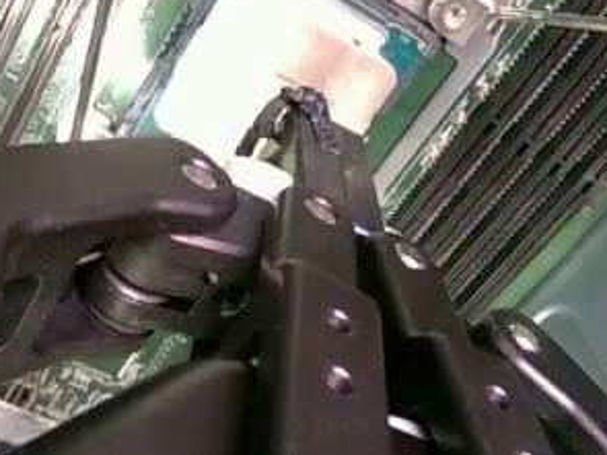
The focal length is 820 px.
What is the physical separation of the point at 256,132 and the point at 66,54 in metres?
0.05

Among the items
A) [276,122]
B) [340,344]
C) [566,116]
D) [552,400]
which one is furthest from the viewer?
[566,116]

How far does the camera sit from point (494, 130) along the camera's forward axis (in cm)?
19.4

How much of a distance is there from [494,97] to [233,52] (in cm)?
6.2

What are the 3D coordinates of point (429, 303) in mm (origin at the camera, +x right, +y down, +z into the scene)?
(18, 11, 122)

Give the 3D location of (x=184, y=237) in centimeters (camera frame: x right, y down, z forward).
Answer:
(-1.6, 0.1, 11.0)

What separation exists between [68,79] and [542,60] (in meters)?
0.10

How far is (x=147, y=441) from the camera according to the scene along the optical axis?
7.5 cm

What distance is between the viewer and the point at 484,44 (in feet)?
0.60

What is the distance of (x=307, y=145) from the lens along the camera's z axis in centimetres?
15.3

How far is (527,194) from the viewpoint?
0.20 metres

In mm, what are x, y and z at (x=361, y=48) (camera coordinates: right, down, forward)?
(12, -38, 175)

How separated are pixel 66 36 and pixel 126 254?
83 mm

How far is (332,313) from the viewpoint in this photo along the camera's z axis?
9.8 centimetres

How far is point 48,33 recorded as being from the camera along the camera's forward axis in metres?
0.17

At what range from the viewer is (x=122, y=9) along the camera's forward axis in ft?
0.56

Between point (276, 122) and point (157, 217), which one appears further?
point (276, 122)

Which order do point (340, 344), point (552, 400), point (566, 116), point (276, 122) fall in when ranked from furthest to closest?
1. point (566, 116)
2. point (276, 122)
3. point (552, 400)
4. point (340, 344)

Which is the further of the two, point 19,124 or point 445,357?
point 19,124

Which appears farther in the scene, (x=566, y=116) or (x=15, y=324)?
(x=566, y=116)

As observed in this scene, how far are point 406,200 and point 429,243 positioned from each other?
0.01 metres

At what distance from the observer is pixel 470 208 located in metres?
0.20

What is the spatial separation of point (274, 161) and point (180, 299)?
0.05 meters
